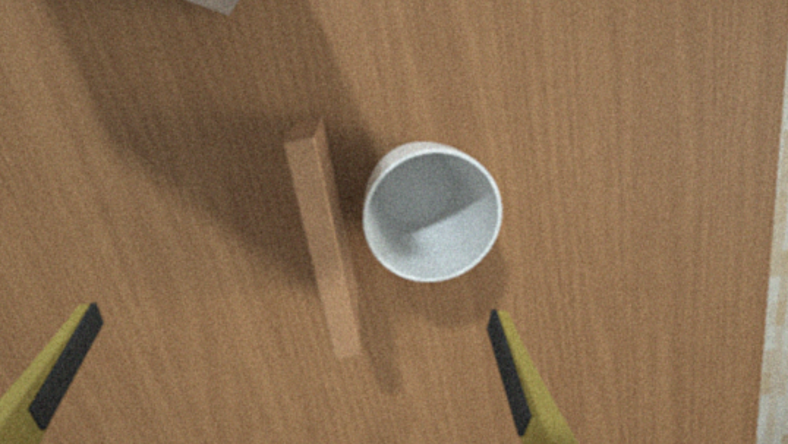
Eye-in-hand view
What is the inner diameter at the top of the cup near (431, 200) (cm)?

6

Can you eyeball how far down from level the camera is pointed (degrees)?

71

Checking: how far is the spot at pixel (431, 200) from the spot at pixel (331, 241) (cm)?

9

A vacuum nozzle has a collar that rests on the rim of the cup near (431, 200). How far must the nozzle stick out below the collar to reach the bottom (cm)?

6

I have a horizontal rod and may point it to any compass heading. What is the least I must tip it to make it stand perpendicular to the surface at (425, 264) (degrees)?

4

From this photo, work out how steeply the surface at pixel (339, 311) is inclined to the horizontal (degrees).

0

